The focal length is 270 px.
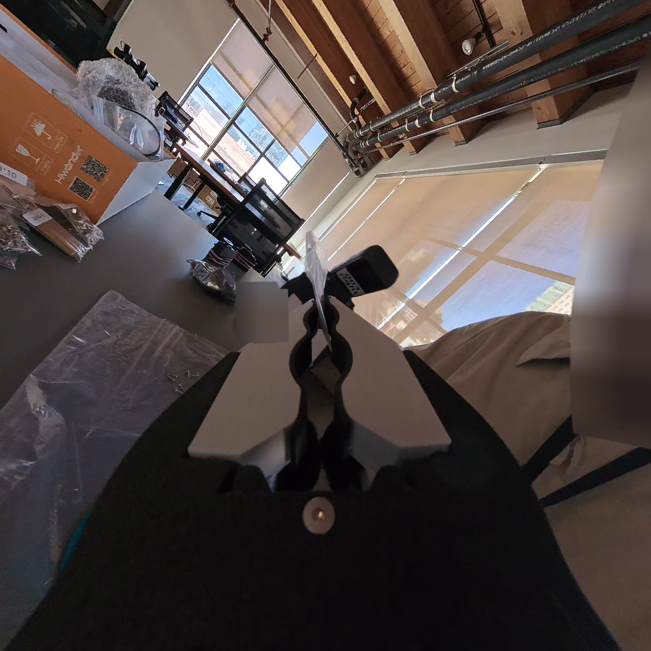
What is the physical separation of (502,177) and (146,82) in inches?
160.42

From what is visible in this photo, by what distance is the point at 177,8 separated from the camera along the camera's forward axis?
431.9 centimetres

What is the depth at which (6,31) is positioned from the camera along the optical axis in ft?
1.253

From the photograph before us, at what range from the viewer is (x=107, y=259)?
0.897 ft

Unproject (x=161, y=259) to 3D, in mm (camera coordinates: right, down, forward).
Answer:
(-219, -88, 363)

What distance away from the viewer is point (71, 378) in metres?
0.160

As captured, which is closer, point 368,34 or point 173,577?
point 173,577

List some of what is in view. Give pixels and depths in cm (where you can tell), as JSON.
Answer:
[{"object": "small clear plastic bag", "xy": [316, 271]}, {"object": "orange box", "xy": [53, 151], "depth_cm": 25.1}, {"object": "grey table", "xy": [141, 268], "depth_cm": 30.9}]

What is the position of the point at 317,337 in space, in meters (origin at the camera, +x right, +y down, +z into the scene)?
(-0.008, 0.012, 0.291)

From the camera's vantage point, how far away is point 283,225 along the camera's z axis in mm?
2220

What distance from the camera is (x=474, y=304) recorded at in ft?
6.750

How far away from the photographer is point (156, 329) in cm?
24.9

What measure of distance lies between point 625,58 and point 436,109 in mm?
1514

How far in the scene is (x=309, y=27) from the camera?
4.182m

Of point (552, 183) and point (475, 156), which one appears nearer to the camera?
point (552, 183)

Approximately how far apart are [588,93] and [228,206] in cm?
318.3

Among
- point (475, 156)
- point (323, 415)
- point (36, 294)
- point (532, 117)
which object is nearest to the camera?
point (36, 294)

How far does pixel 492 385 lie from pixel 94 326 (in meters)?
0.408
